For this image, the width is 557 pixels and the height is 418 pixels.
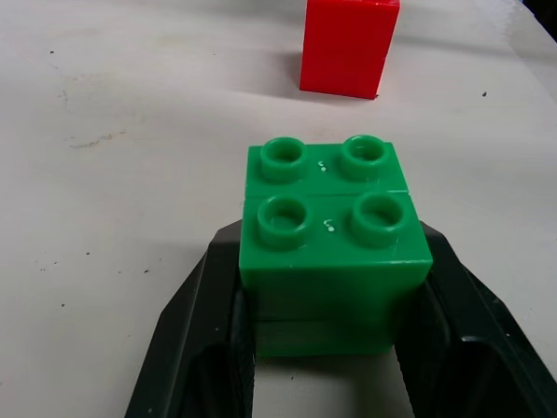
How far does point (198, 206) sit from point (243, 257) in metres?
0.055

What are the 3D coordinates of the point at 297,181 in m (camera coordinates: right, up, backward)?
(0.004, 0.006, -0.077)

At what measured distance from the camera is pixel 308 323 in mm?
76

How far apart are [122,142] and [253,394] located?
0.100m

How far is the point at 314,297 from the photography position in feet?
0.225

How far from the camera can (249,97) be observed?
15.5 centimetres

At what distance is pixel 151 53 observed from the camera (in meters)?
0.172

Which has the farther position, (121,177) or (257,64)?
(257,64)

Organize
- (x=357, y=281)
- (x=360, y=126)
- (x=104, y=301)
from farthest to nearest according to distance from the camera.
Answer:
(x=360, y=126)
(x=104, y=301)
(x=357, y=281)

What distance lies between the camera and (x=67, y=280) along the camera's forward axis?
0.099 m

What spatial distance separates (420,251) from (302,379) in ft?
0.128

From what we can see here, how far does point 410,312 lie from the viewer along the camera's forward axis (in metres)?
0.073

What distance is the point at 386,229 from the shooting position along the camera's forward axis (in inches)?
2.50

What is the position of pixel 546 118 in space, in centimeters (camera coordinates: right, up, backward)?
(11.5, 3.9, -15.4)

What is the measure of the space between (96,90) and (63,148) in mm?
36

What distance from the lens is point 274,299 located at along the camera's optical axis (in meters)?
0.069

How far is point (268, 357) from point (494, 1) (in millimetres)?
269

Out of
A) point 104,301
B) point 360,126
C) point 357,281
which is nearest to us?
point 357,281

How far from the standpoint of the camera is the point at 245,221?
0.071 meters

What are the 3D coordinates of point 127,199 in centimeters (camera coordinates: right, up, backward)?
(-4.8, 0.3, -11.7)

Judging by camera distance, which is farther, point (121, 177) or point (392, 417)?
point (121, 177)

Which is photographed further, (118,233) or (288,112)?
(288,112)
